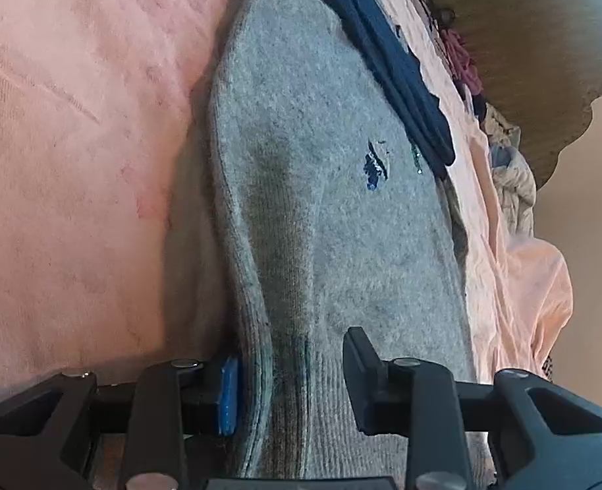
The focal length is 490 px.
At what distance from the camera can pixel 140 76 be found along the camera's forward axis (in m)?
0.15

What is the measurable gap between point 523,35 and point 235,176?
1.95 metres

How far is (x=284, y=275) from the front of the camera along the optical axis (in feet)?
0.52

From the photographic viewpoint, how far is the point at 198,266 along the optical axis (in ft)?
0.51

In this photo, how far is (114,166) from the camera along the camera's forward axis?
0.13m

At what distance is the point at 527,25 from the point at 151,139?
6.427 feet

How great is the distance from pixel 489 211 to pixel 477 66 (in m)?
1.22

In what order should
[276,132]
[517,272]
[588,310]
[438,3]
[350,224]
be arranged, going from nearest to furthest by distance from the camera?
[276,132]
[350,224]
[517,272]
[438,3]
[588,310]

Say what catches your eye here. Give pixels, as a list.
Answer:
- grey sock (337, 205)

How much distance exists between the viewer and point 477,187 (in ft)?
2.85

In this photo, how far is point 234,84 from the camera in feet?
0.61

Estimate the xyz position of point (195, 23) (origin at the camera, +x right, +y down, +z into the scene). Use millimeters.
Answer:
(-43, -89, 182)

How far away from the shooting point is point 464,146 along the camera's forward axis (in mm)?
887

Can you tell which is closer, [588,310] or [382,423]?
[382,423]

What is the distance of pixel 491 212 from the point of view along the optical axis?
0.91 metres

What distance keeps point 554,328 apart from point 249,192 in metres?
1.16

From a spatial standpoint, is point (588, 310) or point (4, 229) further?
point (588, 310)

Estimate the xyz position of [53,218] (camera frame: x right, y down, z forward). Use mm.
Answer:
(-61, -6, 111)
